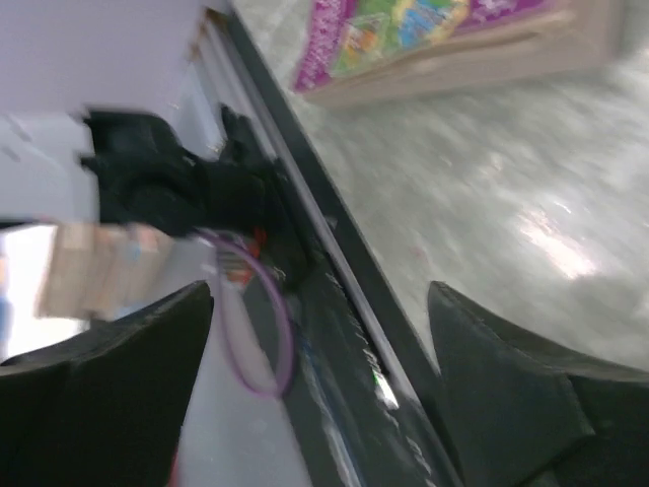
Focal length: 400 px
Which is at less depth: the spot at [22, 145] or the spot at [507, 433]? Answer in a sentence.
The spot at [507, 433] sits closer.
Compare the depth of the spot at [284, 299] and the spot at [388, 31]; which is closer to the camera? Tell me briefly.
The spot at [388, 31], I think.
depth of the spot at [128, 121]
Answer in a sentence.
The depth is 30 cm.
Please report the distance between the lens and the spot at [240, 209]. Tell me briefly.
Roughly 35 cm from the viewpoint.
Tell me how far it is between the spot at [240, 209] and the spot at [388, 31]. Tell me briefly.
approx 19 cm
Say the depth of the spot at [537, 103]. Tell me briefly.
About 20 cm.
